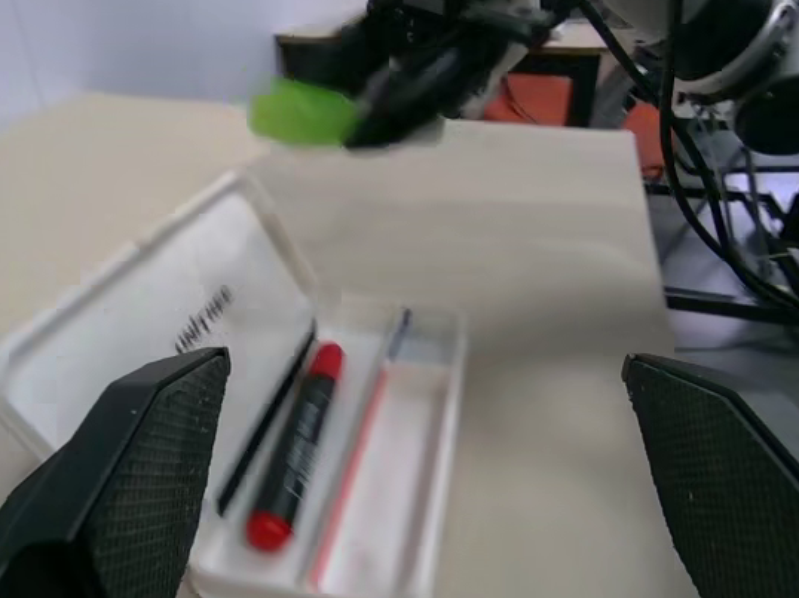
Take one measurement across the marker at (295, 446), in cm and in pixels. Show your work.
Real span ≈ 1.6 cm
Edges: (277, 440), (313, 453)
Span in the image = √((313 − 277)² + (453 − 440)²) = 38 px
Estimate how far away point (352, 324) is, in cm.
34.2
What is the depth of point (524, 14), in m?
0.237
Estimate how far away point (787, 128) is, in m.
0.300
